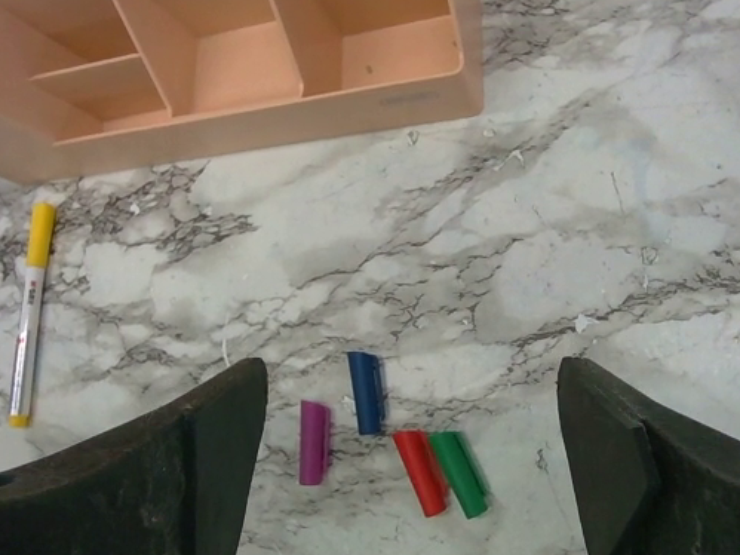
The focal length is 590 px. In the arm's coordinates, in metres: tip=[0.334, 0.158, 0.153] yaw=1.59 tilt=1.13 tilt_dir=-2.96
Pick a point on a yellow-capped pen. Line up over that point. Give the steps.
Yellow-capped pen: pixel (45, 214)
Spot straight below the gripper: (513, 397)
Error right in the image ≈ -0.294 m
Error up in the image ≈ 0.121 m
Image right, in the arm's axes = (cos(yaw), sin(yaw)) = (cos(1.59), sin(1.59)) = (-0.019, 1.000)
Image up, in the arm's axes = (-sin(yaw), cos(yaw)) = (-1.000, -0.019)
Move = error right × image right + error up × image up = -0.294 × (-0.019, 1.000) + 0.121 × (-1.000, -0.019) = (-0.115, -0.296) m
Target = tip + move = (0.334, 0.158) + (-0.115, -0.296) = (0.219, -0.138) m
Distance to move = √((-0.115)² + (-0.296)²) = 0.318 m
Already lined up (within 0.02 m)? 0.318 ≥ 0.02, so no
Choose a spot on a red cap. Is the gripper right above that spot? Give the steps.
Red cap: pixel (424, 472)
Spot straight below the gripper: (513, 397)
Error right in the image ≈ -0.041 m
Error up in the image ≈ -0.034 m
Image right, in the arm's axes = (cos(yaw), sin(yaw)) = (cos(1.59), sin(1.59)) = (-0.019, 1.000)
Image up, in the arm's axes = (-sin(yaw), cos(yaw)) = (-1.000, -0.019)
Move = error right × image right + error up × image up = -0.041 × (-0.019, 1.000) + (-0.034) × (-1.000, -0.019) = (0.035, -0.040) m
Target = tip + move = (0.334, 0.158) + (0.035, -0.040) = (0.369, 0.118) m
Distance to move = √(0.035² + (-0.040)²) = 0.053 m
Lined up (within 0.02 m)? 0.053 ≥ 0.02, so no
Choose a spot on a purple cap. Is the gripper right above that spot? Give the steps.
Purple cap: pixel (315, 414)
Spot straight below the gripper: (513, 397)
Error right in the image ≈ -0.098 m
Error up in the image ≈ -0.007 m
Image right, in the arm's axes = (cos(yaw), sin(yaw)) = (cos(1.59), sin(1.59)) = (-0.019, 1.000)
Image up, in the arm's axes = (-sin(yaw), cos(yaw)) = (-1.000, -0.019)
Move = error right × image right + error up × image up = -0.098 × (-0.019, 1.000) + (-0.007) × (-1.000, -0.019) = (0.009, -0.098) m
Target = tip + move = (0.334, 0.158) + (0.009, -0.098) = (0.343, 0.060) m
Distance to move = √(0.009² + (-0.098)²) = 0.098 m
Lined up (within 0.02 m)? 0.098 ≥ 0.02, so no
